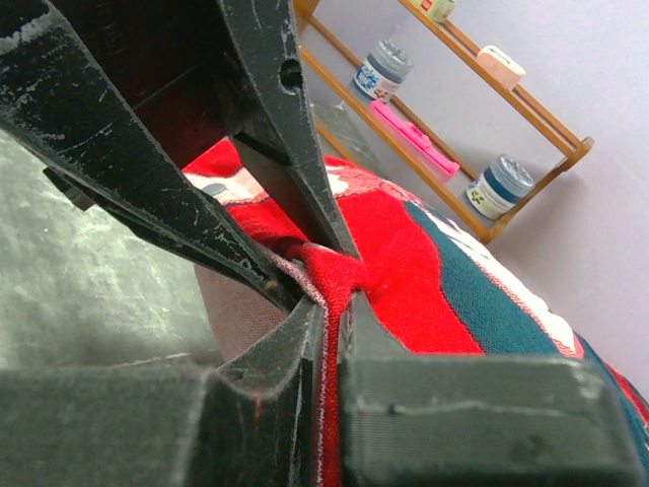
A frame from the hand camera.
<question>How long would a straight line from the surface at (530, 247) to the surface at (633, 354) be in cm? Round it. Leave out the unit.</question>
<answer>20</answer>
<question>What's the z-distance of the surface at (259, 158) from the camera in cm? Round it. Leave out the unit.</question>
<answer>15</answer>
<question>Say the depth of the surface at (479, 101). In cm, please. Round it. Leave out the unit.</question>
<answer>73</answer>
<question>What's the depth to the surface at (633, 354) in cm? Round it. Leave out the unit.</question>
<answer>56</answer>
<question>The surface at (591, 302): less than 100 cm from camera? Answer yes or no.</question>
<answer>yes</answer>
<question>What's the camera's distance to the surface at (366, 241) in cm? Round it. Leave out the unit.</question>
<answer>19</answer>
